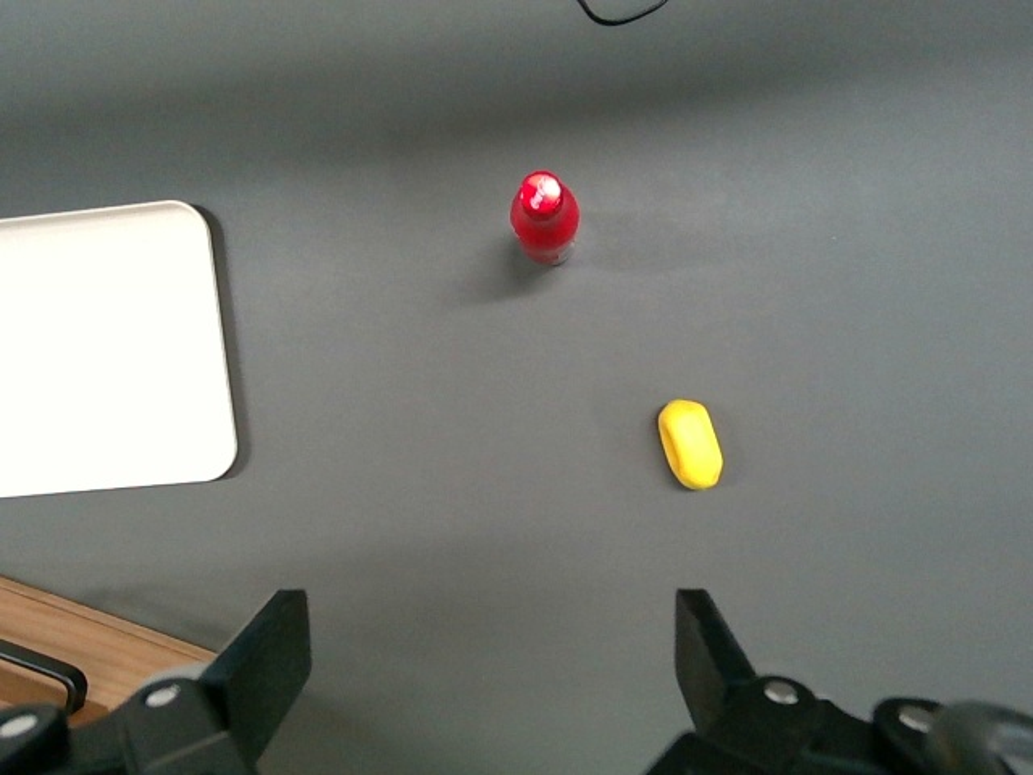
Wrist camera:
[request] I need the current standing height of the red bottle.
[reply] about 166 mm
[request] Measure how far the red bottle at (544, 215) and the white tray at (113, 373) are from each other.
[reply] about 453 mm
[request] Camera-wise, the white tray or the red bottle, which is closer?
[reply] the red bottle
